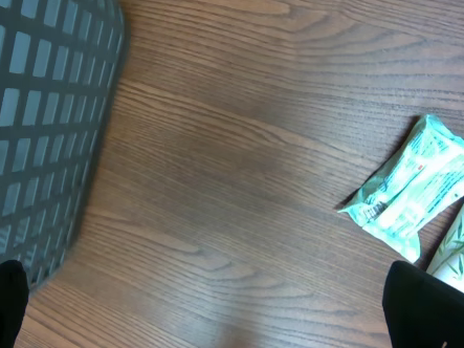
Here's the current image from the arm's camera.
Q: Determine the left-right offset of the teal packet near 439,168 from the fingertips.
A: Right by 21.7 cm
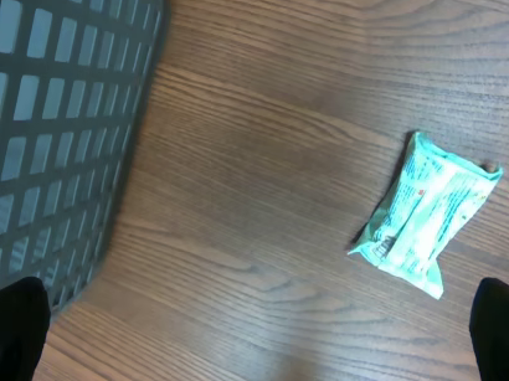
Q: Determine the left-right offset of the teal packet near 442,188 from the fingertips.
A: Right by 16.1 cm
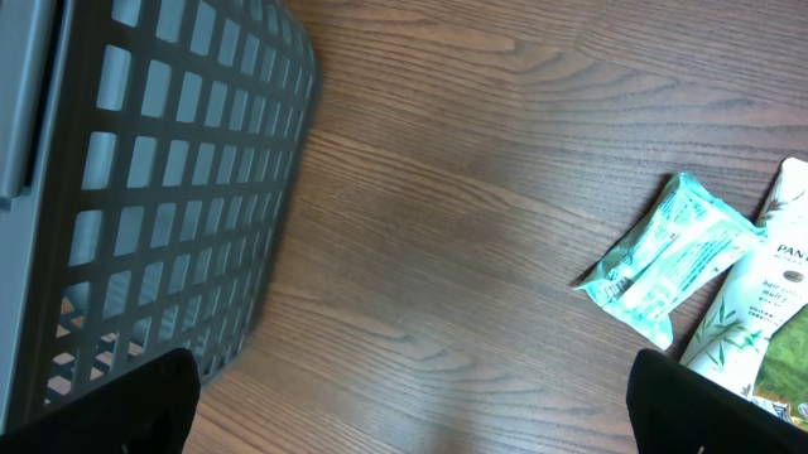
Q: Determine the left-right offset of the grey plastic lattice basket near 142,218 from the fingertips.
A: Left by 13.7 cm
